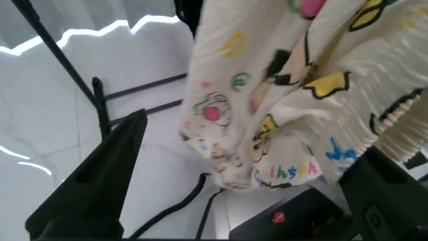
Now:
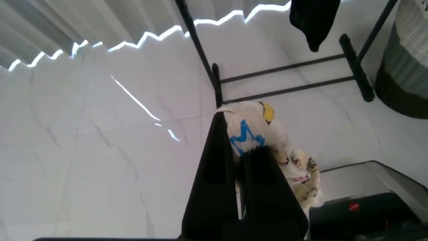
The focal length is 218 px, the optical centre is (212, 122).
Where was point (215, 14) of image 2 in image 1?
[94, 23]
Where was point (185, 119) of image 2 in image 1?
[55, 153]
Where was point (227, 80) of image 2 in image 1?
[113, 95]
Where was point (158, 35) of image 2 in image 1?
[11, 48]
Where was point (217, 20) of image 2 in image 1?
[97, 30]
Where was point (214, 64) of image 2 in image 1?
[95, 78]
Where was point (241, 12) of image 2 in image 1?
[126, 22]
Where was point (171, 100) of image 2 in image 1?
[32, 129]
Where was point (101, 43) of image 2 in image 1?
out of view
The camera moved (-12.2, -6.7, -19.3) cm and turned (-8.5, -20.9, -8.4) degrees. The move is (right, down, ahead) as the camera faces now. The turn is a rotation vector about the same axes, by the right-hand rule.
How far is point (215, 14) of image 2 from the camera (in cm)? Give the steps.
In image 1: (94, 23)
Lens distortion: small
With the camera's turn undone = (94, 23) rotated by (8.5, 20.9, 8.4) degrees = (195, -16)
Disparity in y = -16 - 14 = -30 px
Pixels from centre = -16 - 122 = -138 px
Depth = (focal length × move down - pixels from centre × move ahead) / disparity = (218 × (-6.7) - (-138) × (-19.3)) / (-30) = (-1460.6 - 2663.4) / (-30) = -4124 / (-30) = 137.5 cm
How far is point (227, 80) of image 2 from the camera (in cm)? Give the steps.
In image 1: (113, 95)
Lens distortion: small
With the camera's turn undone = (113, 95) rotated by (8.5, 20.9, 8.4) degrees = (204, 57)
Disparity in x = 204 - 227 = -23 px
Pixels from centre = 204 - 212 = -8 px
Depth = (focal length × move right - pixels from centre × move ahead) / disparity = (218 × (-12.2) - (-8) × (-19.3)) / (-23) = (-2659.6 - 154.4) / (-23) = -2814 / (-23) = 122.3 cm
